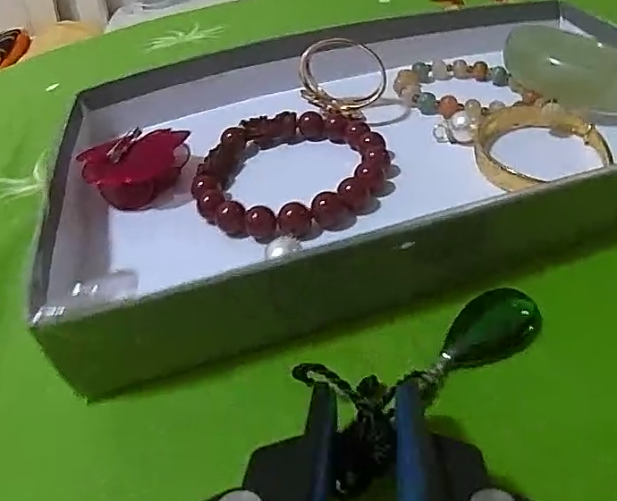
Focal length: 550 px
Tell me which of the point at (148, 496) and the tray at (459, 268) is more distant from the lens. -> tray at (459, 268)
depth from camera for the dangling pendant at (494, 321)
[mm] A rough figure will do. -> 147
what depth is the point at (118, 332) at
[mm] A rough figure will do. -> 137
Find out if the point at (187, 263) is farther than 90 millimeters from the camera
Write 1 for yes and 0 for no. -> 1
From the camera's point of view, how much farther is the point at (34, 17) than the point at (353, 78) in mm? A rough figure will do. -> 911
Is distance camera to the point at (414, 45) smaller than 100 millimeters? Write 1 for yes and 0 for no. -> 0
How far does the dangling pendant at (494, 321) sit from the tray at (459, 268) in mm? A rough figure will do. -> 21
